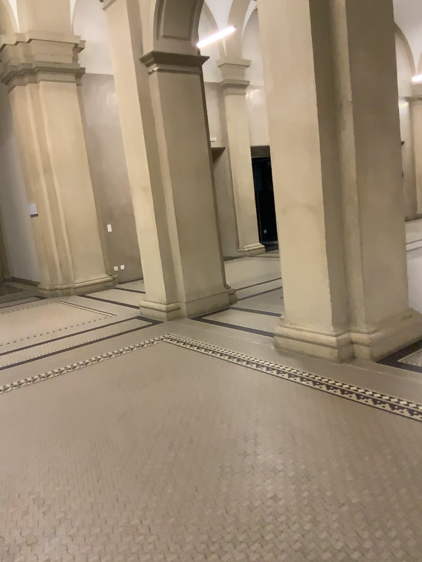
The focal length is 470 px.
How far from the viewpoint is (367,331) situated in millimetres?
3906

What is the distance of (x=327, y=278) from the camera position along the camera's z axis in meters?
3.82

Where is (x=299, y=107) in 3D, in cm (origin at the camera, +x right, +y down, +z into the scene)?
(72, -135, 375)

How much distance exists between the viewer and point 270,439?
2695 mm

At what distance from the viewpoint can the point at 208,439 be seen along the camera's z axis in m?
2.77

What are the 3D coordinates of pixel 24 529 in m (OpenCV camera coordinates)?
(-0.86, 1.17, 2.15)

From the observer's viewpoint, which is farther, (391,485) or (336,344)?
(336,344)

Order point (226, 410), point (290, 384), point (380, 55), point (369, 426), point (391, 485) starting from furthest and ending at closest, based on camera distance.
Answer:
point (380, 55)
point (290, 384)
point (226, 410)
point (369, 426)
point (391, 485)

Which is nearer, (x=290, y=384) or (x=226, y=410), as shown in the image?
(x=226, y=410)

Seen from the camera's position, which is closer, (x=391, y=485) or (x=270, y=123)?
(x=391, y=485)

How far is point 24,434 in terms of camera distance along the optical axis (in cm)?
313

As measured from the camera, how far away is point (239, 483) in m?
2.31

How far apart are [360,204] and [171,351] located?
86.8 inches

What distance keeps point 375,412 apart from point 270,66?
2.78 metres

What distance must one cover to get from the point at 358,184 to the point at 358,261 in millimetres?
627

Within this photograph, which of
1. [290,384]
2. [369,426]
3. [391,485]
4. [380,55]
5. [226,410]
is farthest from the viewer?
[380,55]

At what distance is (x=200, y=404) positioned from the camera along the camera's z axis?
10.7 feet

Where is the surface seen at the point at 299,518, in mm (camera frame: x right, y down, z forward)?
(386, 1057, 2020)

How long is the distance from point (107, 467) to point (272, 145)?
112 inches

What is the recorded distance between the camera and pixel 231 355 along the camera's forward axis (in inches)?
166

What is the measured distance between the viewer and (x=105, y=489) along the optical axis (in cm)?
239

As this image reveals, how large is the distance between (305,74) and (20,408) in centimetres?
343

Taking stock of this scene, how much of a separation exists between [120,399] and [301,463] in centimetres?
157
